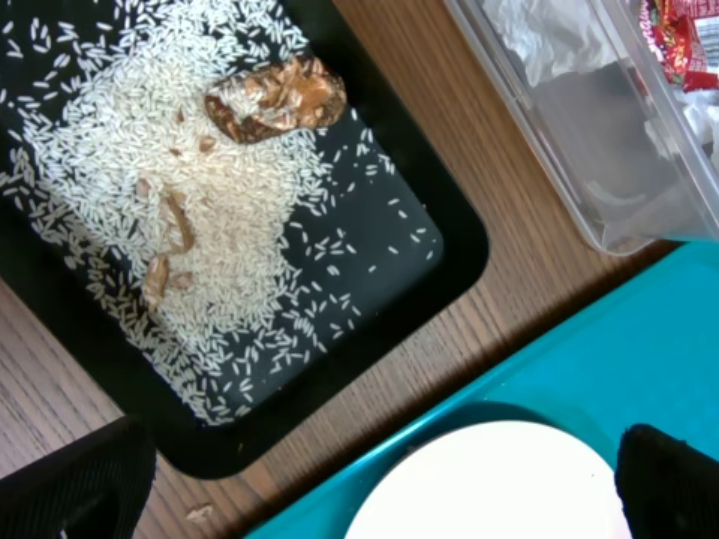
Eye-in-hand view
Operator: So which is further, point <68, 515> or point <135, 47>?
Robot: point <135, 47>
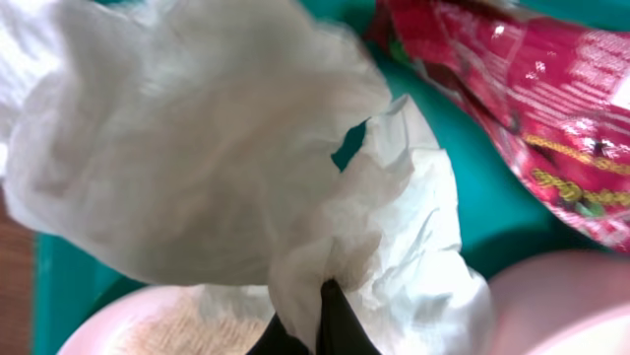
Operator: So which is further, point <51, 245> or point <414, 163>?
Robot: point <51, 245>
